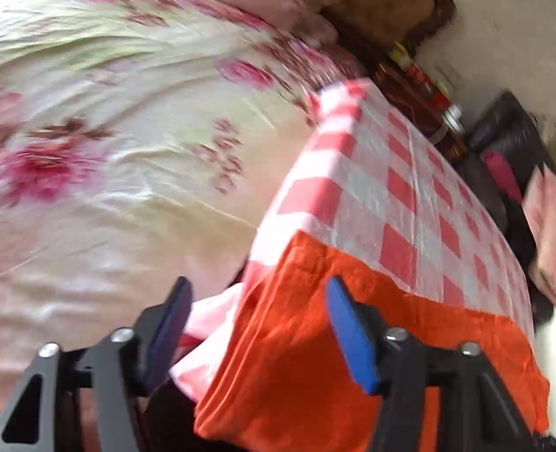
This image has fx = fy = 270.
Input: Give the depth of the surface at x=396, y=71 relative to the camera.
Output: approx. 106.2 centimetres
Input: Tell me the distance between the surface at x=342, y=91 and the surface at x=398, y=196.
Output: approx. 28.7 centimetres
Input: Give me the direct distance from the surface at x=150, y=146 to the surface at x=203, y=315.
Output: approx. 24.6 centimetres
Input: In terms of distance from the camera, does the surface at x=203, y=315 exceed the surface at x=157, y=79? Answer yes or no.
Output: no
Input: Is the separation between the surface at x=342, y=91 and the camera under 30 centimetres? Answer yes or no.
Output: no
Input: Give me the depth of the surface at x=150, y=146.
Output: approx. 33.0 centimetres
